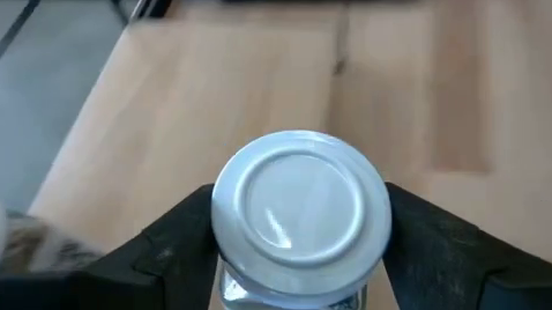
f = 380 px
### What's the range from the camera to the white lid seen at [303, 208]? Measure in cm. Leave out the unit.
8.6

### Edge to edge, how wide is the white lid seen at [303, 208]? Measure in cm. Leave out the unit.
4.0

